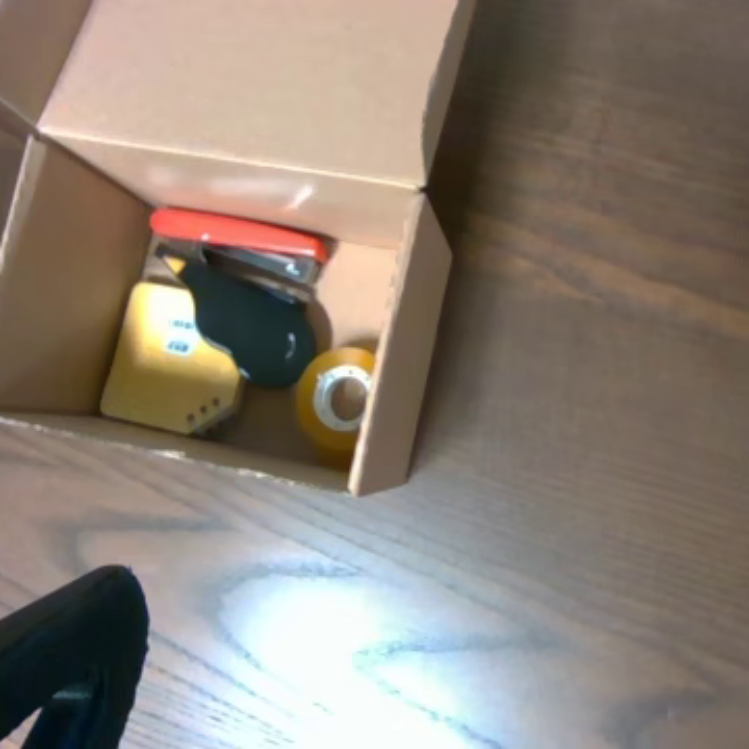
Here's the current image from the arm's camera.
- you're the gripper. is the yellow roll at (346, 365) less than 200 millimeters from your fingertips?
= No
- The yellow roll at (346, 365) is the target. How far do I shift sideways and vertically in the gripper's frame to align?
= Left: 64 millimeters, down: 78 millimeters
